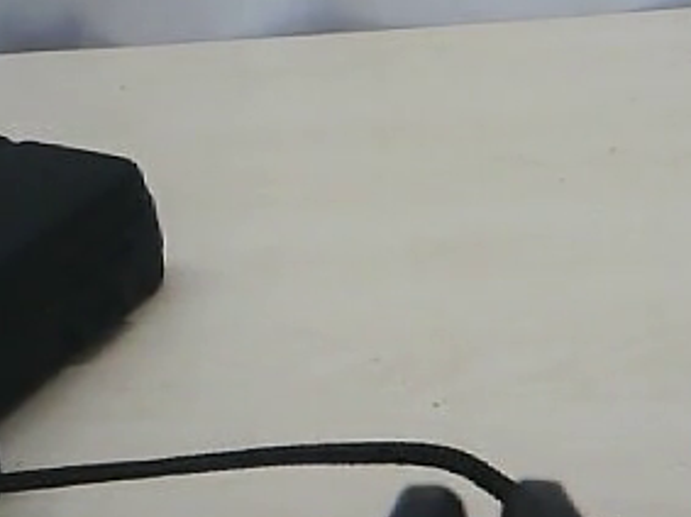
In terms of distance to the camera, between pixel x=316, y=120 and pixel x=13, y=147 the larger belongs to pixel x=316, y=120.
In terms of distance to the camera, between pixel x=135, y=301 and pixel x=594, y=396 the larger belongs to pixel x=135, y=301.
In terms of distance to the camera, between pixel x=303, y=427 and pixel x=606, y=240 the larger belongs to pixel x=606, y=240.
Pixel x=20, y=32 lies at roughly 76.2 cm from the camera.
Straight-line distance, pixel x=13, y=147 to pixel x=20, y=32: 28.3 cm.
